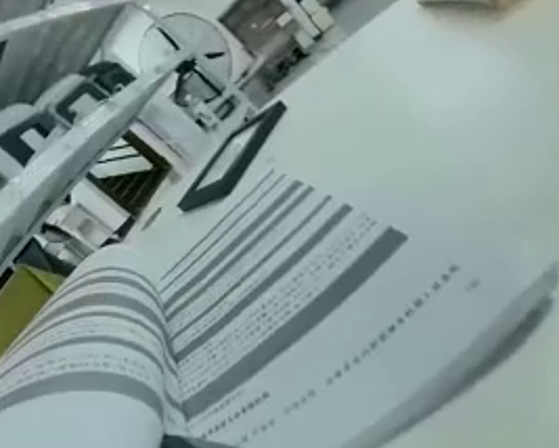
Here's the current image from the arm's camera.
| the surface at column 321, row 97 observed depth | 0.37 m |
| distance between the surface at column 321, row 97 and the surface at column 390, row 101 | 0.13 m |
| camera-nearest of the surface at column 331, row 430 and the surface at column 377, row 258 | the surface at column 331, row 430 |
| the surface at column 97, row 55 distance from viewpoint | 1.56 m |
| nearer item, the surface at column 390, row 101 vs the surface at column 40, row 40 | the surface at column 390, row 101 |
